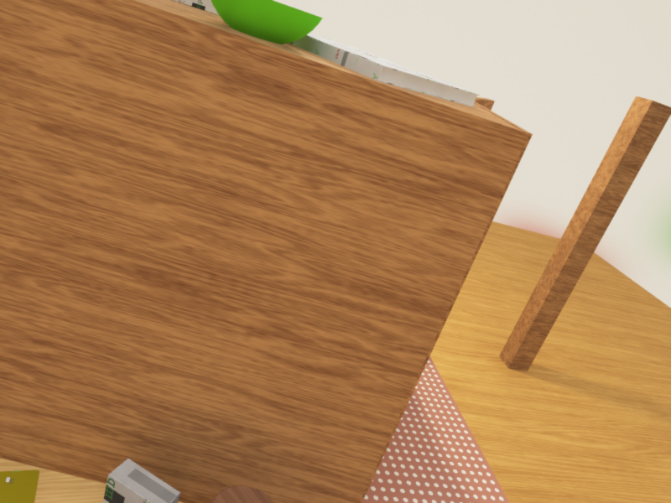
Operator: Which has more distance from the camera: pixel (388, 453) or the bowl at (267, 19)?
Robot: Pixel (388, 453)
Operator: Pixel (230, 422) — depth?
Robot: 59.0 cm
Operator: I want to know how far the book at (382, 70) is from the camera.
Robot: 46.4 cm
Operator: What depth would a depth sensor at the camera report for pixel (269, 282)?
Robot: 52.0 cm
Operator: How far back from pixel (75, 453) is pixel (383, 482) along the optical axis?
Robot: 16.0 cm
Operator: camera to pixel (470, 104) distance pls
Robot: 55.7 cm
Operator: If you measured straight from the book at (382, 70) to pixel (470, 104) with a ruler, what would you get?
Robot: 13.7 cm
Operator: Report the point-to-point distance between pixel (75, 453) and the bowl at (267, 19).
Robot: 52.4 cm
